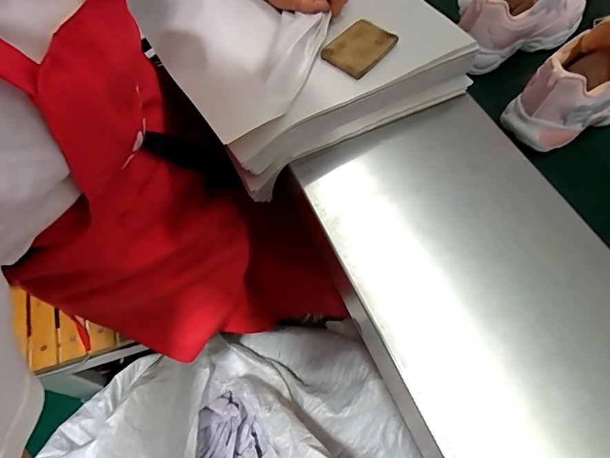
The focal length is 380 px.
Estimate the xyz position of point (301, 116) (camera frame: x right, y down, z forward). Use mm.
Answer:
(-3, -104, 357)

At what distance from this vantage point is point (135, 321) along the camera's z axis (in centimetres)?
44.5

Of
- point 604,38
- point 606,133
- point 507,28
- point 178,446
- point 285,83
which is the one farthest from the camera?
point 606,133

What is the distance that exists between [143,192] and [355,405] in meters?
0.460

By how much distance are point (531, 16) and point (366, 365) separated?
1.819ft

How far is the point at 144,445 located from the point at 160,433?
26 millimetres

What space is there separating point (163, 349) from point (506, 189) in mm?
448

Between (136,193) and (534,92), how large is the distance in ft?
1.436

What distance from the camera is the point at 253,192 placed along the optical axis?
0.404 metres

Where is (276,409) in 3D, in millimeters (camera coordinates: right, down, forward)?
(-41, 253, 537)

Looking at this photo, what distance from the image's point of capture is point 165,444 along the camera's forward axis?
0.571m

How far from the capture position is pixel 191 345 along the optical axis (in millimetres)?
479

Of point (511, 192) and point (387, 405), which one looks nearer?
point (511, 192)

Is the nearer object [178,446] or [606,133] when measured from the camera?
[178,446]

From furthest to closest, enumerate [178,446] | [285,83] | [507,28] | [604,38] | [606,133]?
1. [606,133]
2. [178,446]
3. [507,28]
4. [604,38]
5. [285,83]

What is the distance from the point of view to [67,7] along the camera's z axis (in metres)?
0.238

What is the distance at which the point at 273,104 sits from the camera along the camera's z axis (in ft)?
1.132

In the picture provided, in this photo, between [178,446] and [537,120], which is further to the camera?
[178,446]

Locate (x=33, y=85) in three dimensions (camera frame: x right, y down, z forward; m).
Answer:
(-0.140, -0.074, 0.198)

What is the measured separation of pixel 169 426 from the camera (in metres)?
0.582

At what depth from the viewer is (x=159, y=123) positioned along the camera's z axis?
0.411 meters

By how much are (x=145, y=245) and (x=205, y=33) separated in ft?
0.764

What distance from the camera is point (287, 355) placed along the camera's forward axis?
71.0 centimetres
